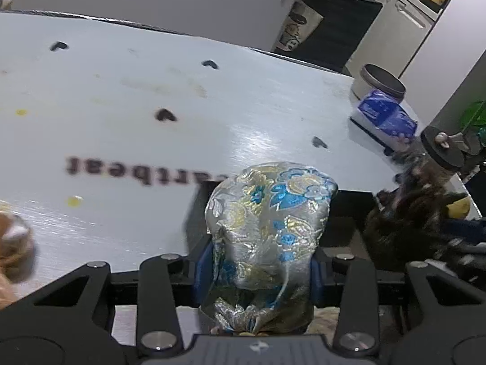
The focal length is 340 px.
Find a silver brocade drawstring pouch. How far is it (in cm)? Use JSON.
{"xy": [267, 216], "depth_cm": 13.5}
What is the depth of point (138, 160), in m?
0.361
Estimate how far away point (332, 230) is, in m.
0.378
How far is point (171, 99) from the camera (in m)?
0.455
